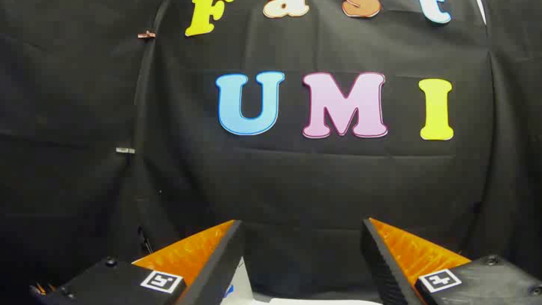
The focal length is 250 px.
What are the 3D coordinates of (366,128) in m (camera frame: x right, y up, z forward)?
(0.372, 0.101, 0.905)

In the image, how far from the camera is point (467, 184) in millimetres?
794

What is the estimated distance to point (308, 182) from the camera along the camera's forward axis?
0.947 meters

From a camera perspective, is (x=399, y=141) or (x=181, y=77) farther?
(x=181, y=77)

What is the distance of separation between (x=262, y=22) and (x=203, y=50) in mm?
355

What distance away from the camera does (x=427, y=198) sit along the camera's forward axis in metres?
0.831

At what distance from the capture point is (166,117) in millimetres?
1142

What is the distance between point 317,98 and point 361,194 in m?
0.480

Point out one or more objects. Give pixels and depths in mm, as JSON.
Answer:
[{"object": "black cloth wall", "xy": [314, 186], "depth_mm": 941}]

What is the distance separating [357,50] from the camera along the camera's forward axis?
96.6 centimetres

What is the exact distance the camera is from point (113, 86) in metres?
1.052

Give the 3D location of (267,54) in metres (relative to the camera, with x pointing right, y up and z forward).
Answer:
(-0.027, 0.523, 1.072)

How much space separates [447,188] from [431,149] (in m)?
0.206

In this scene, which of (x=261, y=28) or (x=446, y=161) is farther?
(x=261, y=28)

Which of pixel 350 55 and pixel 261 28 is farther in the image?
pixel 261 28

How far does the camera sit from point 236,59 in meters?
1.109

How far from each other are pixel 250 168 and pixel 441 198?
80.6cm

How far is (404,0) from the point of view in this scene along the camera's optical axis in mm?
940
